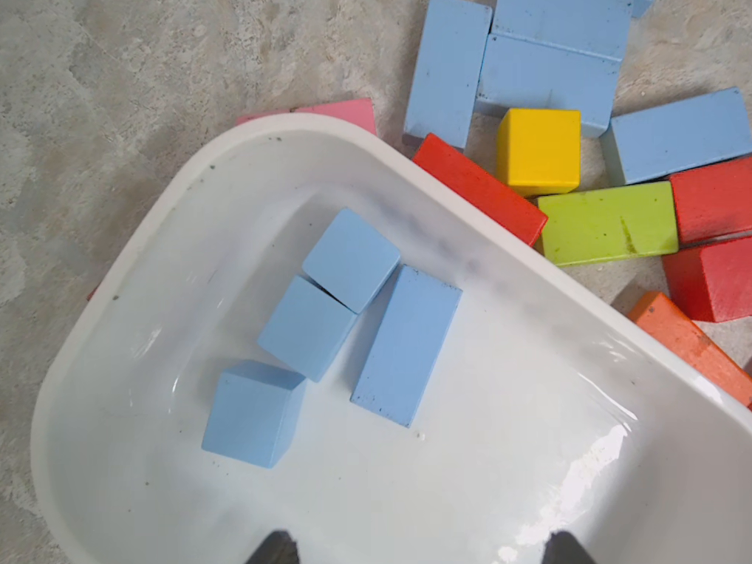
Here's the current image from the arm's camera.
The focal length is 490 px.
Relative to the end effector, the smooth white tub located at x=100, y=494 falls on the left.
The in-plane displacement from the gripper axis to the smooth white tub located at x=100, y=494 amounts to 112 mm left and 55 mm down.
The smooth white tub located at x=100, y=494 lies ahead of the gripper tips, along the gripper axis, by 59 mm.
